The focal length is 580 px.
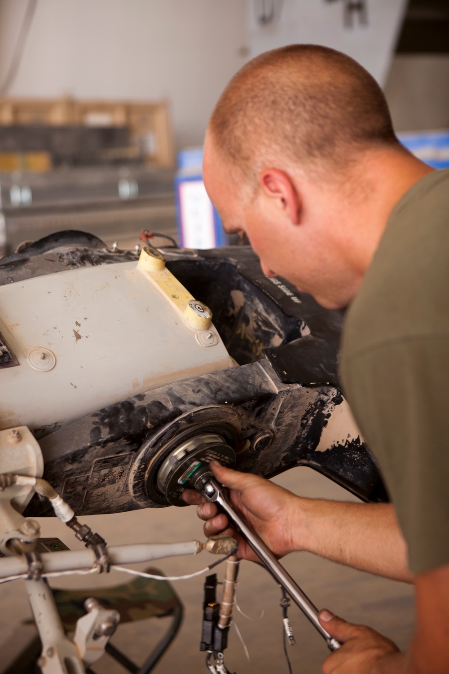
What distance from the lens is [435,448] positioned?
0.54 meters

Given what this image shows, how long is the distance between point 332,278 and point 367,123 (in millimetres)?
211

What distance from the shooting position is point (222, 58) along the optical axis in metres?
5.38

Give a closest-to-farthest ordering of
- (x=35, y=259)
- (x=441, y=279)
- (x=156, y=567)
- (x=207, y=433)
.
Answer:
(x=441, y=279) < (x=207, y=433) < (x=35, y=259) < (x=156, y=567)

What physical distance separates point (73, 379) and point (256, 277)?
47cm

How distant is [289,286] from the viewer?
1185 mm

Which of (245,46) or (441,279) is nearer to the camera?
(441,279)

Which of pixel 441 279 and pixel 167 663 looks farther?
pixel 167 663

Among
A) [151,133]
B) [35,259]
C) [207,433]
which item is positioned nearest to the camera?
[207,433]

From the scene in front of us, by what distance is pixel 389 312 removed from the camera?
1.89ft

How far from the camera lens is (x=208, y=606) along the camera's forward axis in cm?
89

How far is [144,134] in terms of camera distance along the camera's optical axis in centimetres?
469

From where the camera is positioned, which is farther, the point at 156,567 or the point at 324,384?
the point at 156,567

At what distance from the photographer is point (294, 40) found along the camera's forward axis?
3904 mm

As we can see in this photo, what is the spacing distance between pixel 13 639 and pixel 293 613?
79 cm

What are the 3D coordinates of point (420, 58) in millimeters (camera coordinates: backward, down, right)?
(-5719, -2747, 1932)

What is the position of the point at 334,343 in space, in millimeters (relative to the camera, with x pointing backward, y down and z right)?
(-1033, 11, 196)

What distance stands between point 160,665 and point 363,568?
913 mm

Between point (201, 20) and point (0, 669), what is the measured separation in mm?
5296

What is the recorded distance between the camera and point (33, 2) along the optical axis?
4.46 meters

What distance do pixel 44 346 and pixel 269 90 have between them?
485 millimetres

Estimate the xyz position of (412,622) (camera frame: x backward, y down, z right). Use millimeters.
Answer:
(-1692, 832, 548)

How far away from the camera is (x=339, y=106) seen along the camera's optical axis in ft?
2.43
